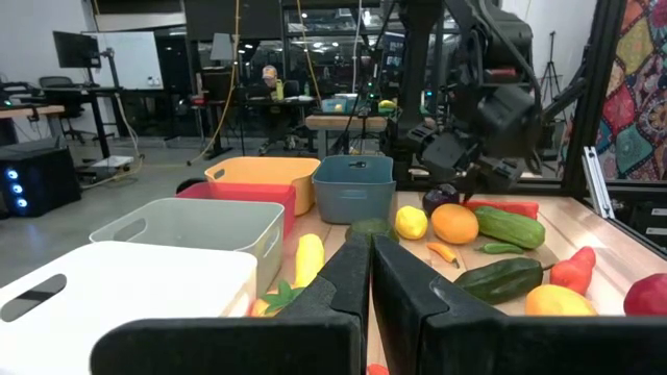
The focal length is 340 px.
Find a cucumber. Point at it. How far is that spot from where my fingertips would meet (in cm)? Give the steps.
Where the fingertips would meet: pixel (368, 250), depth ≈ 11.0 cm
Cucumber: pixel (508, 227), depth ≈ 49.8 cm
Forward = object depth − fingertip depth = 49.8 − 11.0 = 38.8 cm
Right of the fingertips ≈ 24.4 cm
Down from the fingertips ≈ 3.5 cm
Distance = √(forward² + right² + down²) = √(38.8² + 24.4² + 3.5²) = 46.0 cm
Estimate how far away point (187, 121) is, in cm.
461.5
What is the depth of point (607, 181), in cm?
72.5
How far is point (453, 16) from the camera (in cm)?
46.8
